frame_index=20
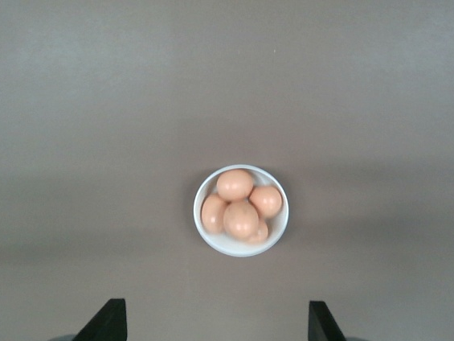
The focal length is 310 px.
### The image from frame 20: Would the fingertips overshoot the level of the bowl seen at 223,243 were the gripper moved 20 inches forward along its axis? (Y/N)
Y.

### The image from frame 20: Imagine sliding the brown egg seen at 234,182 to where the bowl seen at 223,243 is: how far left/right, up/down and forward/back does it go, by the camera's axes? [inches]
0.6 inches left; 3.1 inches down; 1.3 inches forward.

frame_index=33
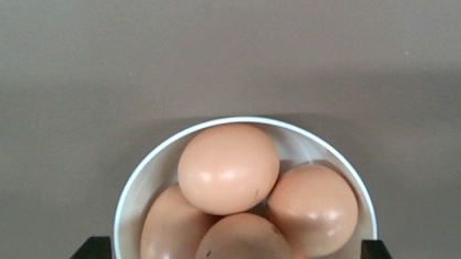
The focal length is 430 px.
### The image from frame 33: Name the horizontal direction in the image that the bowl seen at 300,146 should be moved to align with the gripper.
Left.

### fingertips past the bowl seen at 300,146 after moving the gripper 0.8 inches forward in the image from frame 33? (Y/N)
N.

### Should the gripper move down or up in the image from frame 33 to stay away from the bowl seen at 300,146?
Down.

